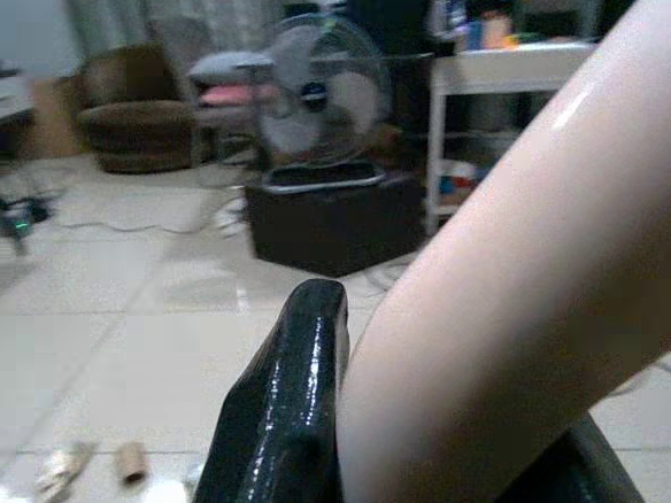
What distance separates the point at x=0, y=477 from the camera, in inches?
37 in.

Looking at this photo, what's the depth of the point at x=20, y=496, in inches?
35 in.

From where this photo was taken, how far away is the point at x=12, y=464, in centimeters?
96 cm.

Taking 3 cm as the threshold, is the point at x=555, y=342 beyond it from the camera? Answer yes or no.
Yes.

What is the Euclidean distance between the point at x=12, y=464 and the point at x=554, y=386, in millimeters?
1206 mm.

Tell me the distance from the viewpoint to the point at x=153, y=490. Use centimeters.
89 cm.

